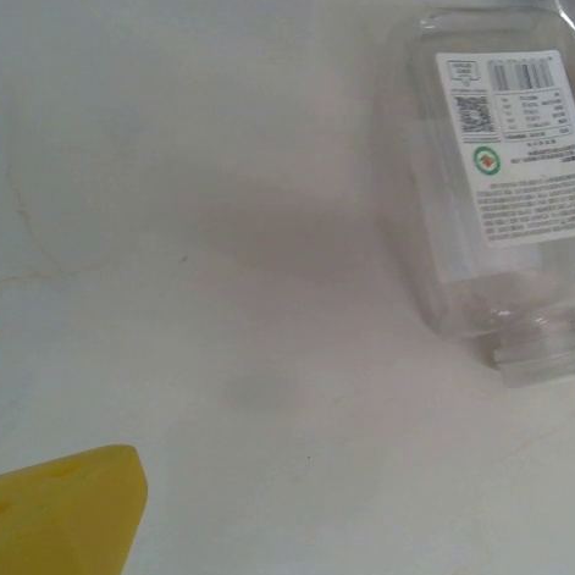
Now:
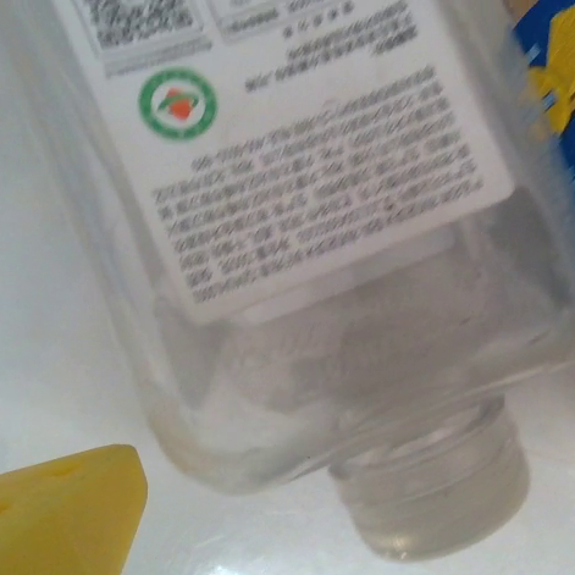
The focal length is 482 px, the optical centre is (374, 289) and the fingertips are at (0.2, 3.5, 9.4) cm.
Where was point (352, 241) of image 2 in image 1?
[548, 232]
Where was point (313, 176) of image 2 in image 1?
[534, 203]
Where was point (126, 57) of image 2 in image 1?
[470, 137]
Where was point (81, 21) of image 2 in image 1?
[457, 119]
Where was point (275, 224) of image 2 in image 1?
[518, 218]
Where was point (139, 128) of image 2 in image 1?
[473, 166]
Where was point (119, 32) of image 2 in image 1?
[469, 127]
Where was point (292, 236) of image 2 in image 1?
[524, 224]
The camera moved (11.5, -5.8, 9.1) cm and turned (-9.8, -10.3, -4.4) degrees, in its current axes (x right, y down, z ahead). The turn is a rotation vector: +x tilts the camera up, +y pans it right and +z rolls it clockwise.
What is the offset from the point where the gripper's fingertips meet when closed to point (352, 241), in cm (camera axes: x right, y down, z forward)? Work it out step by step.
In image 1: (548, 232)
Lens distortion: small
Corrected for the turn = (548, 232) rotated by (9.8, 10.3, 4.4) degrees = (671, 156)
Shift in x = 671 - 352 = 319 px
Pixels from centre = 671 - 374 = 297 px
Depth = (focal length · move right - pixels from centre · move ahead) / shift = (482 · 11.5 - 297 · 9.1) / 319 = (5543 - 2702.7) / 319 = 2840.3 / 319 = 8.9 cm
Right of the camera = (x - centre x) · depth / focal length = (352 - 374) · 8.9 / 482 = -0.4 cm
Down from the camera = (y - centre y) · depth / focal length = (241 - 289) · 8.9 / 482 = -0.9 cm
From the fingertips = (right, down, depth) - fingertips = (-0.4, -0.9, 8.9) - (0.2, 3.5, 9.4) = (-0.6, -4.4, -0.5) cm
Would closing now pinch that exact spot? no
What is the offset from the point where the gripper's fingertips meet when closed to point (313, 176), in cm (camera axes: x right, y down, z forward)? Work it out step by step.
In image 1: (534, 203)
Lens distortion: small
Corrected for the turn = (534, 203) rotated by (9.8, 10.3, 4.4) degrees = (659, 121)
Shift in x = 659 - 313 = 346 px
Pixels from centre = 659 - 374 = 285 px
Depth = (focal length · move right - pixels from centre · move ahead) / shift = (482 · 11.5 - 285 · 9.1) / 346 = (5543 - 2593.5) / 346 = 2949.5 / 346 = 8.5 cm
Right of the camera = (x - centre x) · depth / focal length = (313 - 374) · 8.5 / 482 = -1.1 cm
Down from the camera = (y - centre y) · depth / focal length = (176 - 289) · 8.5 / 482 = -2.0 cm
From the fingertips = (right, down, depth) - fingertips = (-1.1, -2.0, 8.5) - (0.2, 3.5, 9.4) = (-1.3, -5.5, -0.9) cm
Would closing now pinch that exact spot? no
